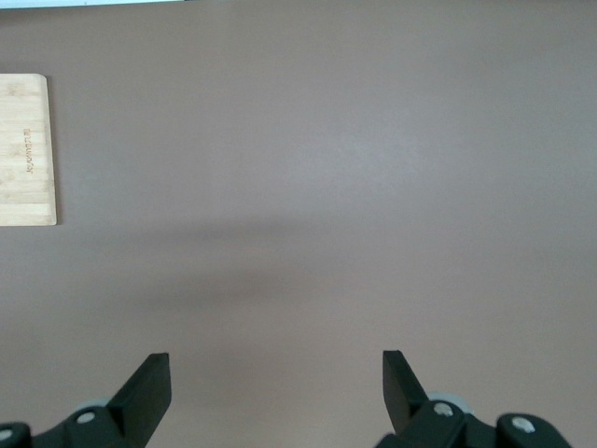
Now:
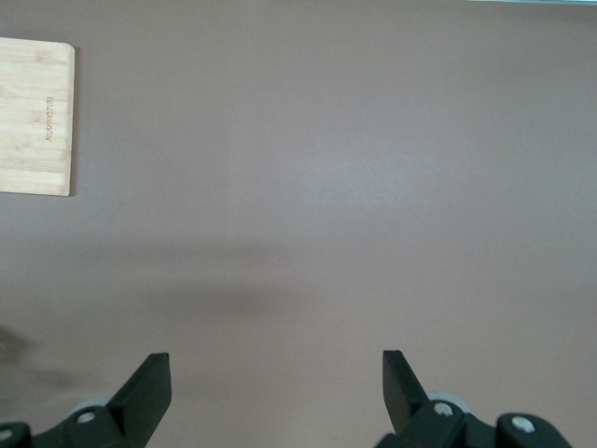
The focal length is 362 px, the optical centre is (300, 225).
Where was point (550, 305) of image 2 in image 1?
[546, 297]
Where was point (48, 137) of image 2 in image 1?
[29, 169]
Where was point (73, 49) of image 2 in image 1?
[44, 78]
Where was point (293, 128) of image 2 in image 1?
[271, 139]
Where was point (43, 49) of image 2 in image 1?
[14, 81]
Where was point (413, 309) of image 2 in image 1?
[406, 310]
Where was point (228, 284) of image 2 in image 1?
[219, 299]
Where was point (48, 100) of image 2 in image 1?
[26, 132]
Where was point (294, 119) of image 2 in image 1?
[271, 129]
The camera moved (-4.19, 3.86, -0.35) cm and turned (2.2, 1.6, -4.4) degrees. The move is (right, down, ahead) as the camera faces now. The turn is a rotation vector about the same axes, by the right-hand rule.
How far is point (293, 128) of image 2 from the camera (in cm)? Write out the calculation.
In image 1: (271, 139)
Lens distortion: small
Corrected for the turn = (271, 139) rotated by (-2.2, -1.6, 4.4) degrees = (267, 151)
Disparity in x = 267 − 293 = -26 px
Pixels from centre = 267 − 300 = -33 px
Depth = (focal length × move right − pixels from centre × move ahead) ÷ disparity = (362 × (-4.19) − (-33) × (-0.35)) ÷ (-26) = (-1516.78 − 11.55) ÷ (-26) = -1528.33 ÷ (-26) = 58.8 cm
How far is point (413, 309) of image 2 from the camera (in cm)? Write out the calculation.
In image 1: (406, 310)
Lens distortion: small
Corrected for the turn = (406, 310) rotated by (-2.2, -1.6, 4.4) degrees = (389, 332)
Disparity in x = 389 − 413 = -24 px
Pixels from centre = 389 − 300 = 89 px
Depth = (focal length × move right − pixels from centre × move ahead) ÷ disparity = (362 × (-4.19) − 89 × (-0.35)) ÷ (-24) = (-1516.78 − (-31.15)) ÷ (-24) = -1485.63 ÷ (-24) = 61.9 cm
